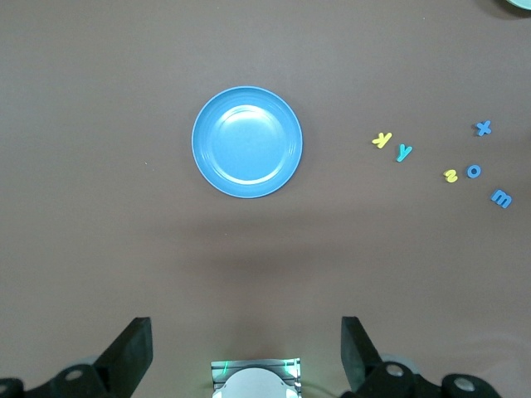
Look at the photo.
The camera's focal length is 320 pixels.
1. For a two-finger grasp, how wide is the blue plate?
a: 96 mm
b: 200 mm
b
